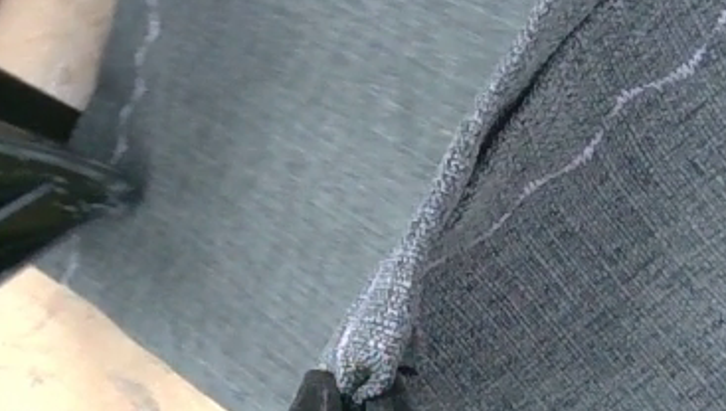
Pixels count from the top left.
Prompt: Looking at this photo, what's the depth of point column 173, row 368? Roughly is fine. Answer in a sentence.
Response: Point column 173, row 368 sits about 12 inches away.

Prompt: When you look at this photo, can you tell me which of the two, point column 329, row 93 or point column 721, row 22, is positioned farther away from the camera that took it? Answer in a sentence.
Response: I think point column 329, row 93.

Prompt: Is point column 420, row 127 nearer the camera than point column 677, row 2 is? Yes or no?
Response: no

Prompt: Tell me the distance from the viewpoint to point column 224, row 133. Roughly is fine. Tell me briefly.
Response: Estimated at 11 inches.

Prompt: Camera distance of point column 66, row 382? Roughly is fine. Tell me briefly.
Response: Approximately 14 inches.

Prompt: In three-dimensional space, how far apart are point column 420, row 127 and point column 173, row 368? Roughly is fine. Tell me briefly.
Response: ~5 inches

